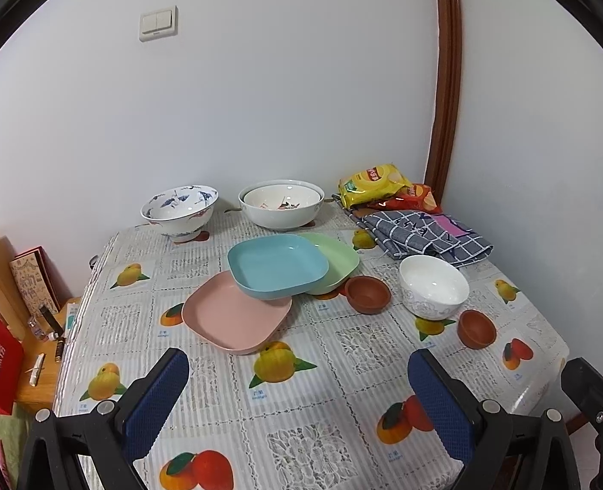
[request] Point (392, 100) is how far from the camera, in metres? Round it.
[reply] Roughly 0.66 metres from the viewpoint.
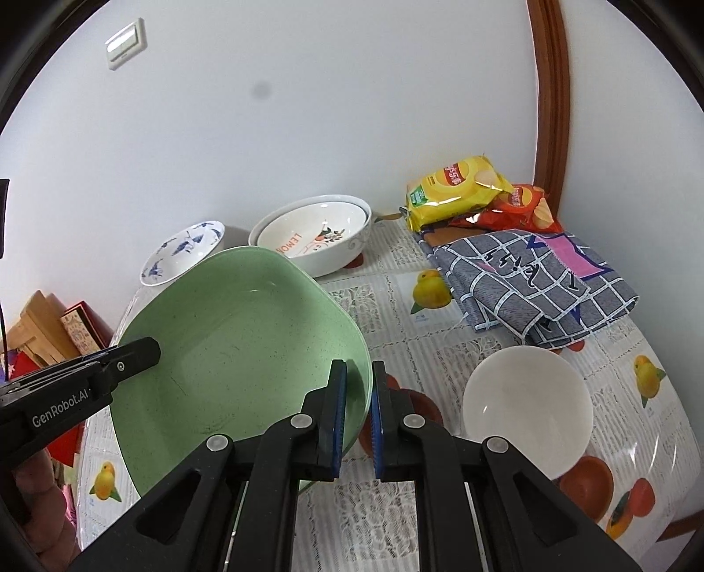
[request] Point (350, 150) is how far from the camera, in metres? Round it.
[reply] Roughly 0.43 metres from the viewpoint.
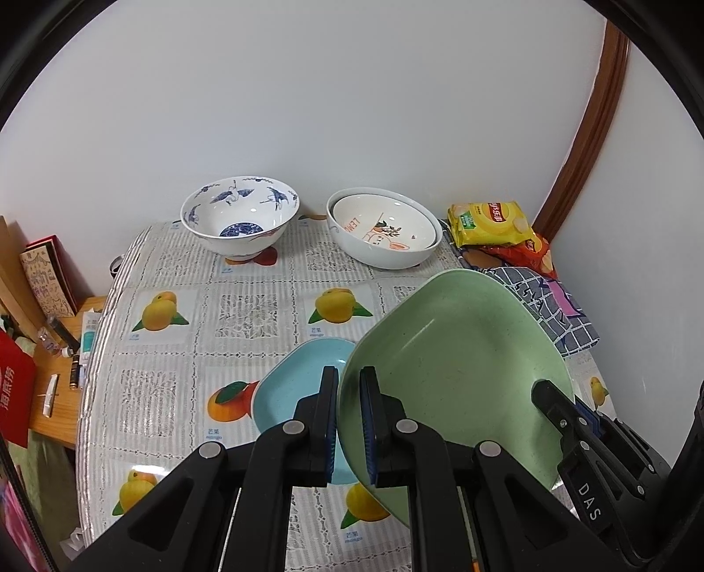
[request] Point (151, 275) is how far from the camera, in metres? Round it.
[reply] Roughly 0.34 metres from the viewpoint.
